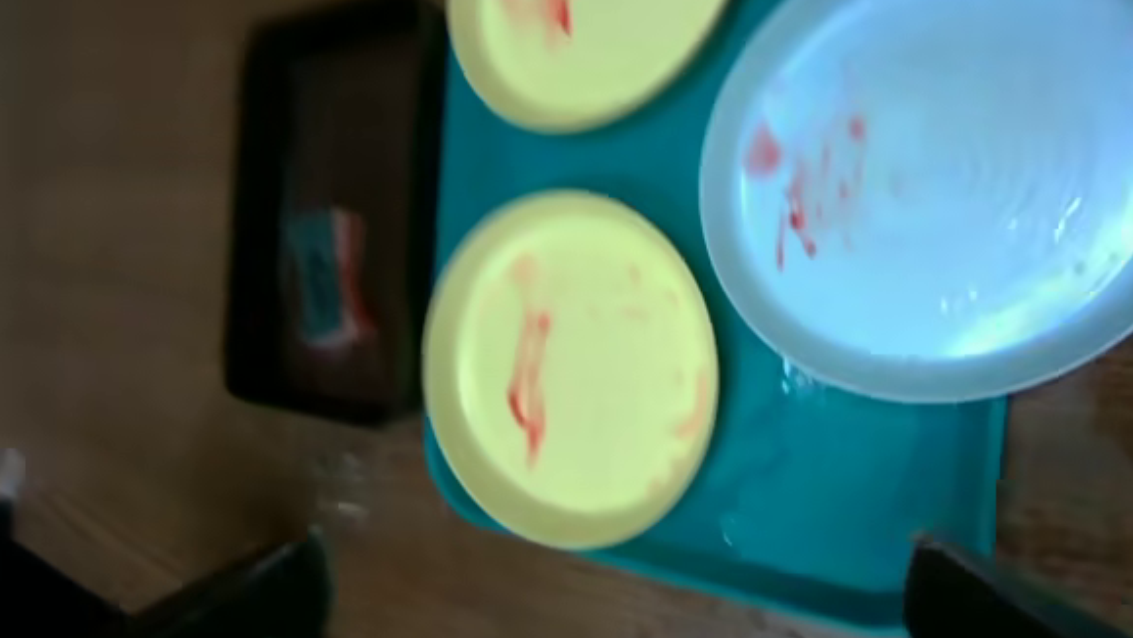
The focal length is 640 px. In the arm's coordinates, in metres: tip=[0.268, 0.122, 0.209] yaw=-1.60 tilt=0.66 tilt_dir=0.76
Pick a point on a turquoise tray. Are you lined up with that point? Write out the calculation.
Turquoise tray: at (840, 470)
Going straight down, the gripper lands at: (846, 416)
Error right in the picture ~ -0.002 m
Error up in the picture ~ -0.024 m
Picture right, in the arm's axes = (cos(yaw), sin(yaw)) = (cos(-1.60), sin(-1.60)) = (-0.029, -1.000)
Picture up, in the arm's axes = (-sin(yaw), cos(yaw)) = (1.000, -0.029)
Move = error right * picture right + error up * picture up = -0.002 * (-0.029, -1.000) + (-0.024) * (1.000, -0.029) = (-0.024, 0.003) m
New position = tip + move = (0.268, 0.122) + (-0.024, 0.003) = (0.244, 0.125) m
Distance to move = sqrt((-0.024)**2 + 0.003**2) = 0.024 m
Lined up (within 0.02 m)? 0.024 >= 0.02, so no
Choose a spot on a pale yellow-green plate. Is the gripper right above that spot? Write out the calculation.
Pale yellow-green plate: at (570, 343)
Going straight down, the gripper lands at: (846, 416)
Error right in the picture ~ -0.146 m
Error up in the picture ~ 0.031 m
Picture right, in the arm's axes = (cos(yaw), sin(yaw)) = (cos(-1.60), sin(-1.60)) = (-0.029, -1.000)
Picture up, in the arm's axes = (-sin(yaw), cos(yaw)) = (1.000, -0.029)
Move = error right * picture right + error up * picture up = -0.146 * (-0.029, -1.000) + 0.031 * (1.000, -0.029) = (0.035, 0.145) m
New position = tip + move = (0.268, 0.122) + (0.035, 0.145) = (0.303, 0.267) m
Distance to move = sqrt(0.035**2 + 0.145**2) = 0.149 m
Lined up (within 0.02 m)? 0.149 >= 0.02, so no
